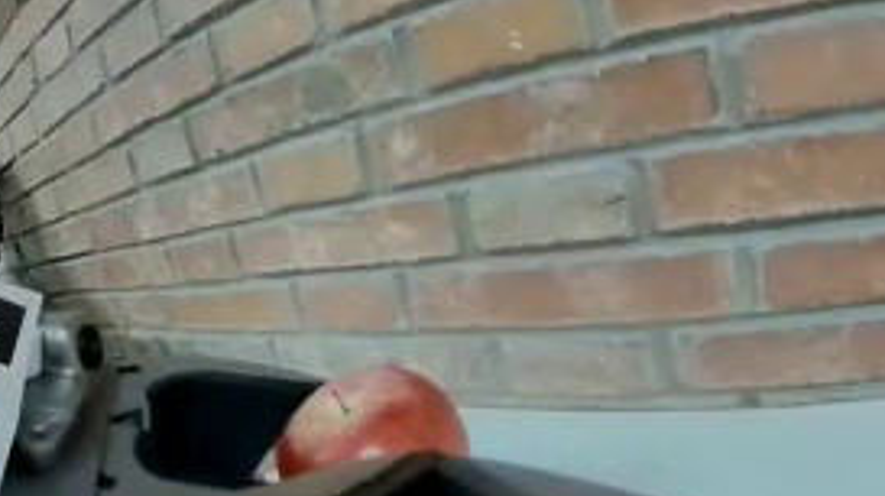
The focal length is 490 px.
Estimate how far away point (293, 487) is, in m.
0.088
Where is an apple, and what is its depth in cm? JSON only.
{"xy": [387, 410], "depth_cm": 18.1}
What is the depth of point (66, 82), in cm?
47.6
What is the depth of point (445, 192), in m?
0.331
